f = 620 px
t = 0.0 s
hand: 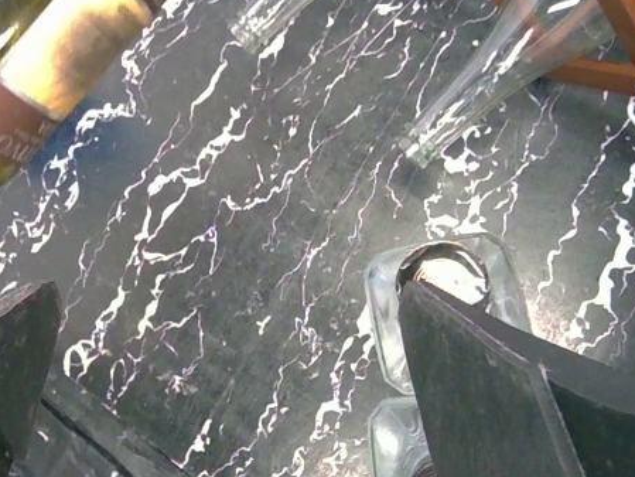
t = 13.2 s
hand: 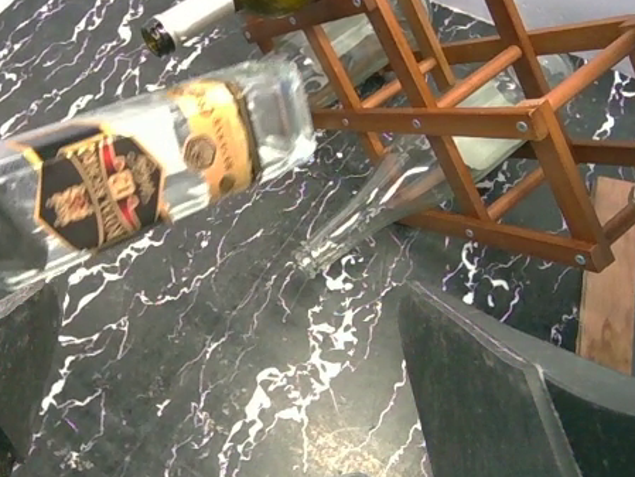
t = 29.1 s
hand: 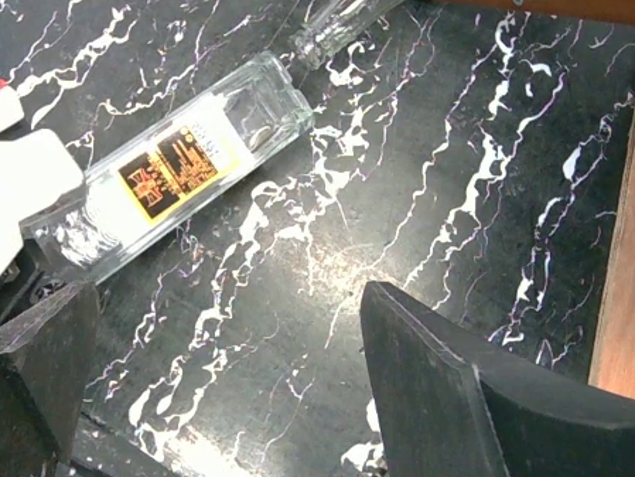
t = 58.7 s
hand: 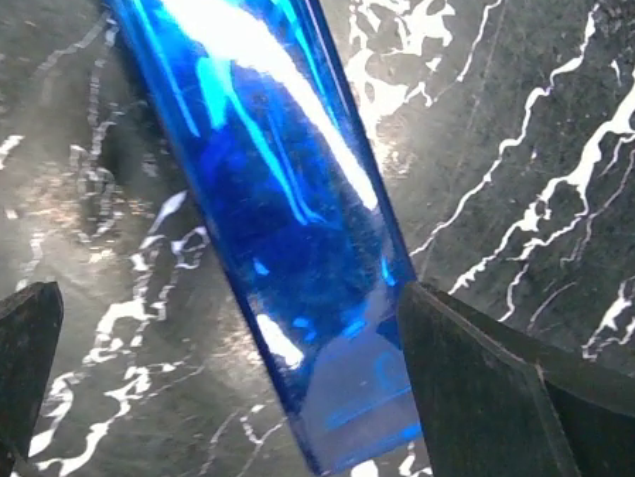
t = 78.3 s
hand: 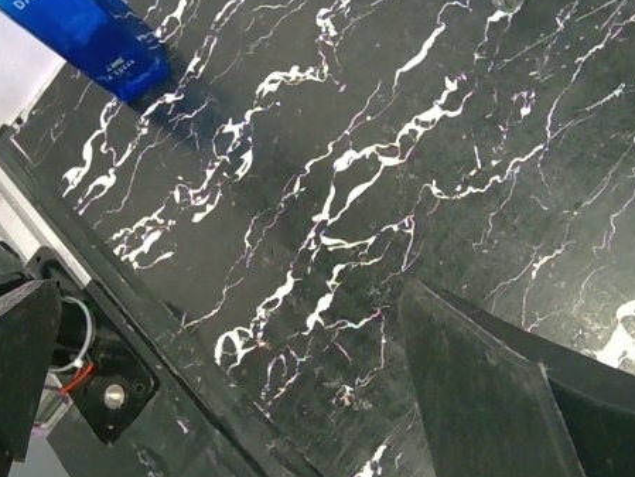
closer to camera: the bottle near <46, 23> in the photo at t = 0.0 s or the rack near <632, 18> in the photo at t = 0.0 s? The closer one is the bottle.
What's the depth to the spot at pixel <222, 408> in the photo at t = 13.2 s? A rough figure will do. The camera is 0.54 m from the spot at pixel <222, 408> in the photo at t = 13.2 s.
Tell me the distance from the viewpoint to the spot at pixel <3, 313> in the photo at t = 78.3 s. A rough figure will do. I'd estimate 0.11 m.
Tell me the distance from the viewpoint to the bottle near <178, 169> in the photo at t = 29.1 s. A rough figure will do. That's 0.45 m.
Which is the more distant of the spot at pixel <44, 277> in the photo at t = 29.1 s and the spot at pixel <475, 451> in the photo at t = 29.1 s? The spot at pixel <44, 277> in the photo at t = 29.1 s is farther.
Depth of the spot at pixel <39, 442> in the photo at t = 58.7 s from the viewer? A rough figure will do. 0.26 m or so.
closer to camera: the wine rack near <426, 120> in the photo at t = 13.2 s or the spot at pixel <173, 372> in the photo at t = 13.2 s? Pretty sure it's the wine rack near <426, 120> in the photo at t = 13.2 s.
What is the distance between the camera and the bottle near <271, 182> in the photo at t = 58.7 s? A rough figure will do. Somewhere near 0.19 m.
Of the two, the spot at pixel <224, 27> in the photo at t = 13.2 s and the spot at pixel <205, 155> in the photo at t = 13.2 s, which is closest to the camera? I'd say the spot at pixel <205, 155> in the photo at t = 13.2 s.
